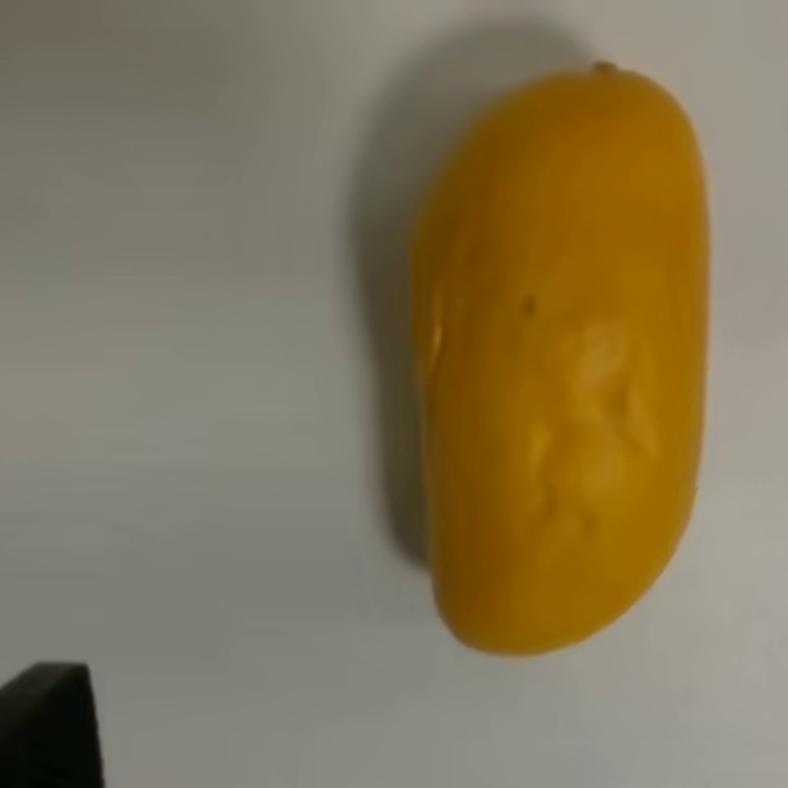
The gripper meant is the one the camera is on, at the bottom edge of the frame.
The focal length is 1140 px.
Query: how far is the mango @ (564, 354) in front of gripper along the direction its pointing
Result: 10.7 cm
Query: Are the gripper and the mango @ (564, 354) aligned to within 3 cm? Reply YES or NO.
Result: YES
